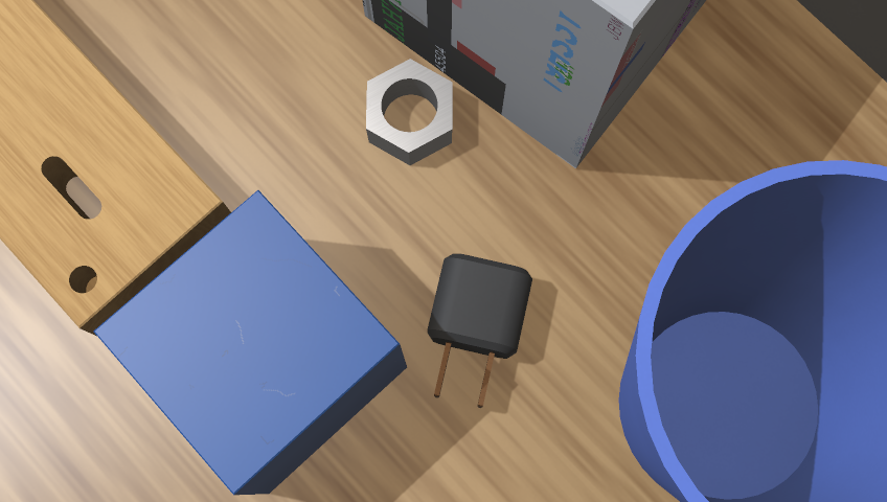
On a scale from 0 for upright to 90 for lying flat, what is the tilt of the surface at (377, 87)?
Approximately 90°.
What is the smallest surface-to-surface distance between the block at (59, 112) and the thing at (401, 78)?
Approximately 4.7 centimetres.
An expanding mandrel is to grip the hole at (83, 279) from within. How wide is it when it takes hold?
Approximately 0.8 centimetres.
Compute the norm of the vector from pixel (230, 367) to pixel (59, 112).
Approximately 10.3 centimetres.
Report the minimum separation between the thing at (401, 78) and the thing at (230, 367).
Approximately 3.8 centimetres.
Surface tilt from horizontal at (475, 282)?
Approximately 0°.
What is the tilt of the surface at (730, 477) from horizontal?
Approximately 0°.
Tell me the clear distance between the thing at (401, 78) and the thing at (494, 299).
Approximately 3.3 centimetres.
